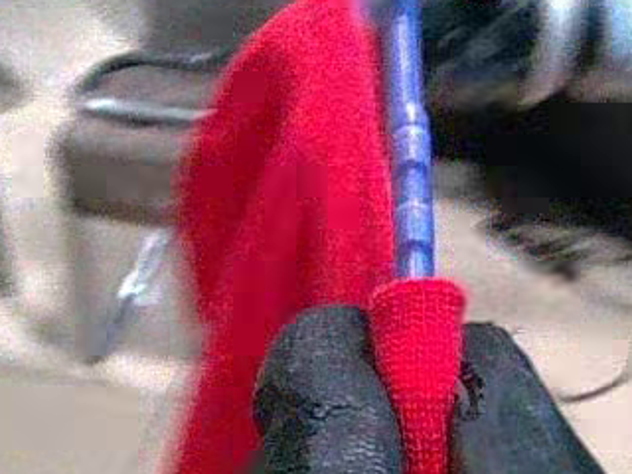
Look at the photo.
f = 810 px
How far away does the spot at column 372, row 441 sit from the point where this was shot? 6.4 cm
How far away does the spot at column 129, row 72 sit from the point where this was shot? 122.4 cm
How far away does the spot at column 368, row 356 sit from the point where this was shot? 7.6 cm
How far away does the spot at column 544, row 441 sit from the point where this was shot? 6.5 cm
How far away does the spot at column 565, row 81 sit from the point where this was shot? 36.4 cm
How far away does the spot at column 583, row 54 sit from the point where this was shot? 35.5 cm
